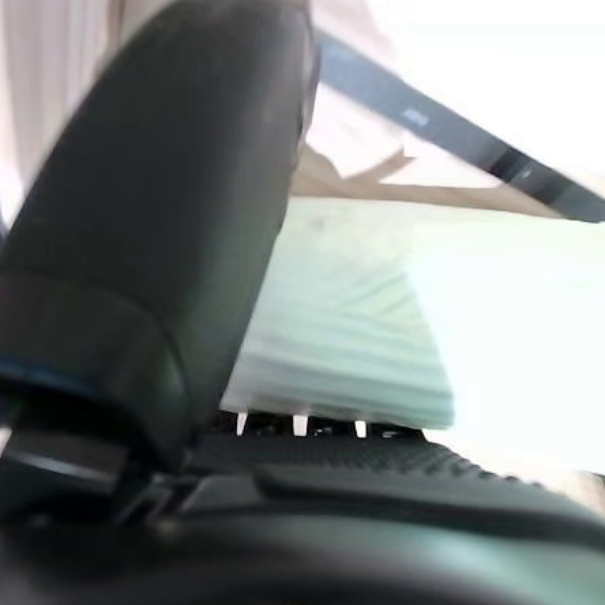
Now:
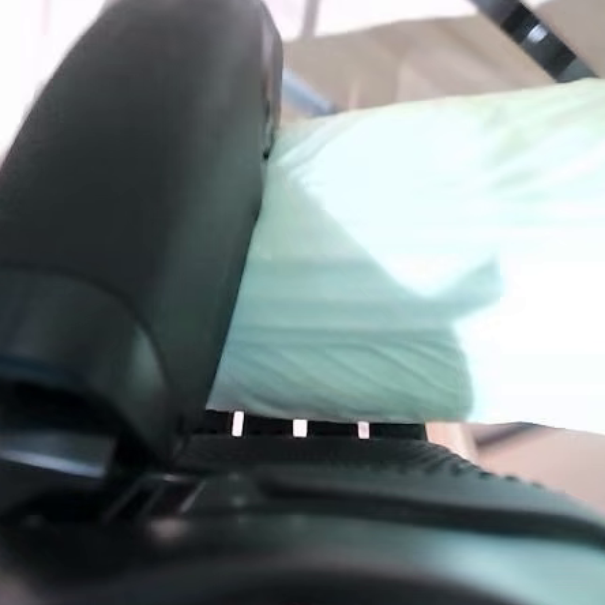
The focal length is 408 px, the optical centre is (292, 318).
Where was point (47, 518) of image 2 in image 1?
on the gripper
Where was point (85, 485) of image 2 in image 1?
on the gripper
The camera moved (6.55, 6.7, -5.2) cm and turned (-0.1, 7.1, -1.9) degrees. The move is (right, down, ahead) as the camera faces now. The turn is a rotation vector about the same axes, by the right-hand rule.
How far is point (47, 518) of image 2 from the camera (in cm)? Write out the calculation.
Same point in image 1: it moves with the camera, so can't triangulate
Depth ~ 5.0 cm
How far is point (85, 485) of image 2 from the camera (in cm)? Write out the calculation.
Same point in image 1: it moves with the camera, so can't triangulate
Depth ~ 4.8 cm
